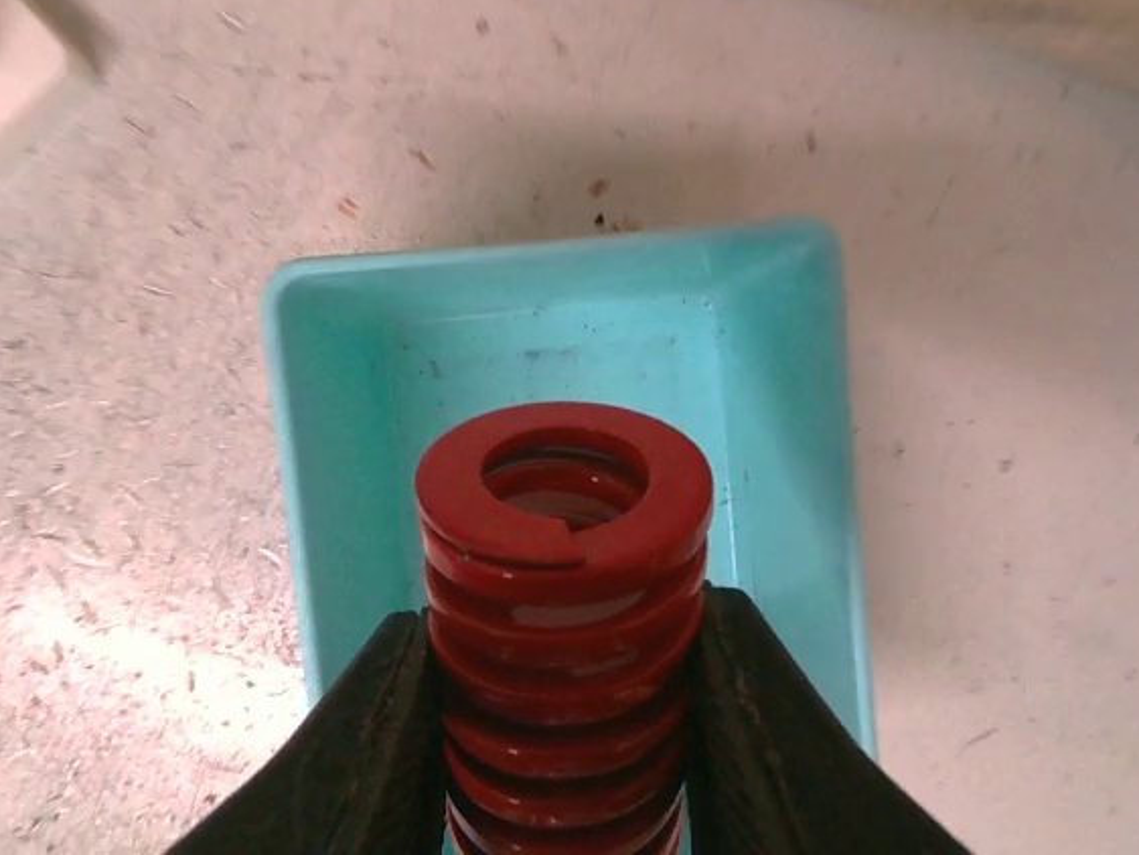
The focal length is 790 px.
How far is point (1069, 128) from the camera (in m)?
0.218
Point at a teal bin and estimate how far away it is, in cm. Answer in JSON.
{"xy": [708, 329], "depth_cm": 21.4}
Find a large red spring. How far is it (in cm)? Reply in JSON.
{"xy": [596, 764], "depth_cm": 7.8}
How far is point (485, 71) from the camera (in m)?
0.212
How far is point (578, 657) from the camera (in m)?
0.074
